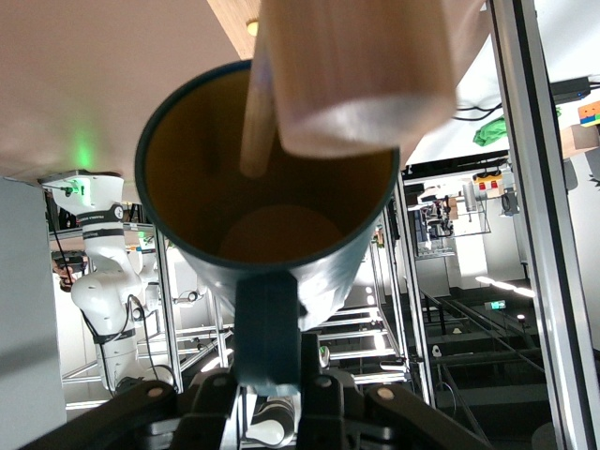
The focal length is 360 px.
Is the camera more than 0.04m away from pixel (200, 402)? yes
